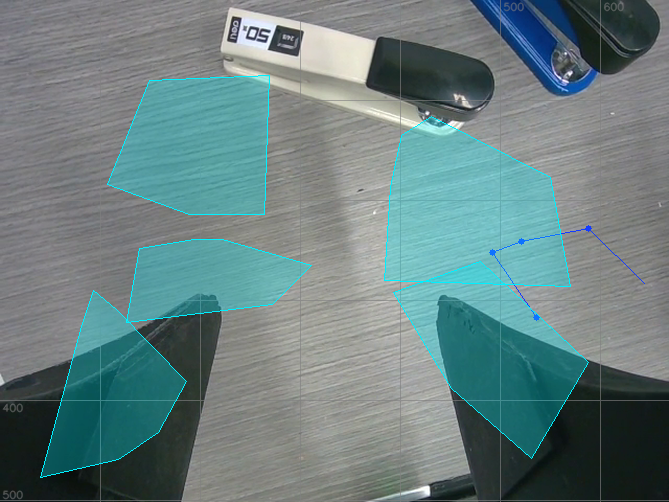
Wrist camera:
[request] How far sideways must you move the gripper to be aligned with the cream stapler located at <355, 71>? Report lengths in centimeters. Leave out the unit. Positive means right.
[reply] 1.5
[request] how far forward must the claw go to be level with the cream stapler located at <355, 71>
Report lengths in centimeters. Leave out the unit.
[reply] 12.2
